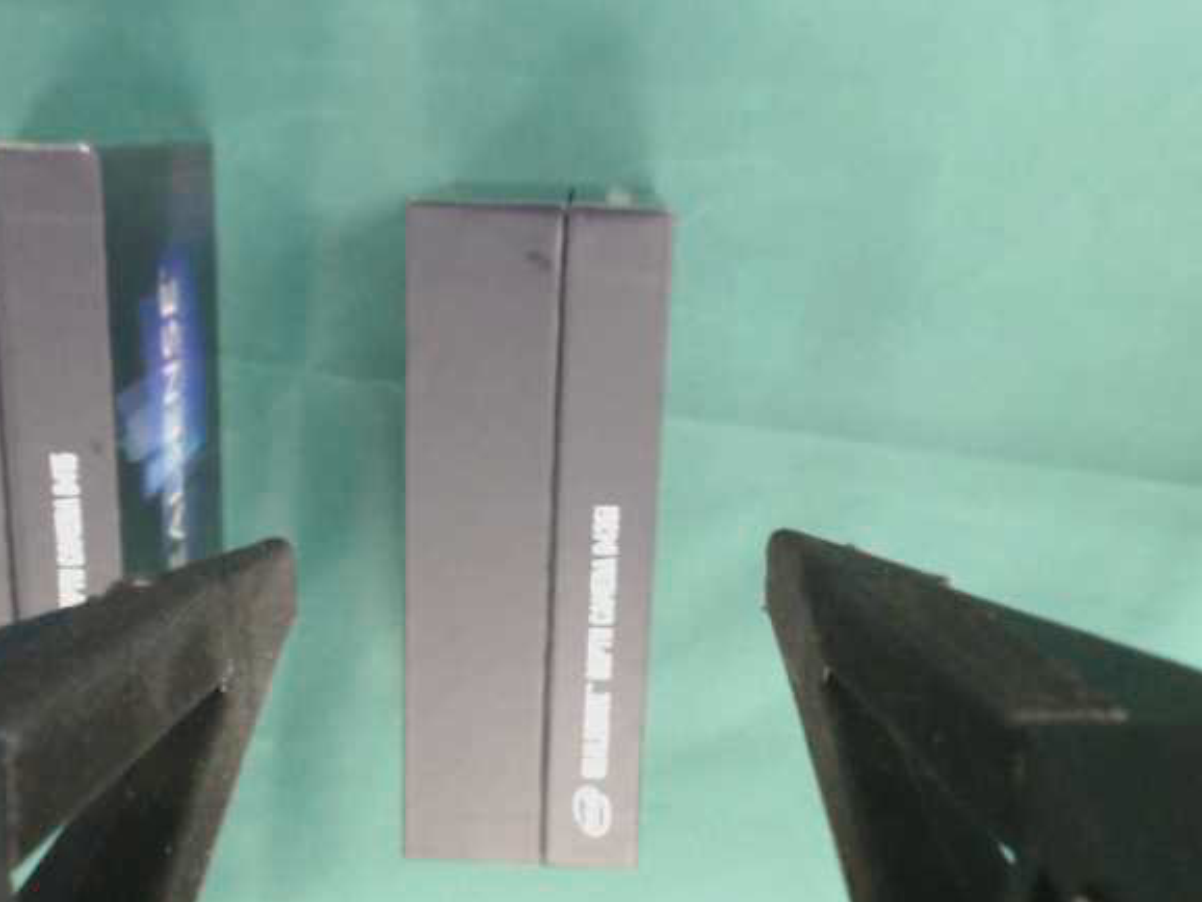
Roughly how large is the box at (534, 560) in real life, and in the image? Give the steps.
Real span ≈ 14.4 cm
Endpoints: (531, 860), (539, 195)
Span in pixels = √((539 − 531)² + (860 − 195)²) = 665 px
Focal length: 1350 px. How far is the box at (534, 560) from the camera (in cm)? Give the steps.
Depth = focal length × real span ÷ span in pixels = 1350 × 14.4 ÷ 665 = 29.2 cm
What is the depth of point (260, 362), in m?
0.363
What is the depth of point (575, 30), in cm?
33.7
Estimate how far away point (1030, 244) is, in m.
0.347
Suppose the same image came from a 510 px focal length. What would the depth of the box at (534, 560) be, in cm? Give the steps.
Depth = focal length × real span ÷ span in pixels = 510 × 14.4 ÷ 665 = 11.0 cm
